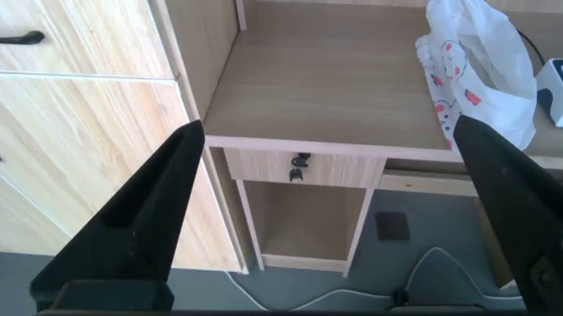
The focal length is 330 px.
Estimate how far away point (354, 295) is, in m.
0.92
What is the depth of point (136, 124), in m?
0.48
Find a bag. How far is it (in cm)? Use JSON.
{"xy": [478, 57], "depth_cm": 56.1}
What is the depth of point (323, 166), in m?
0.54
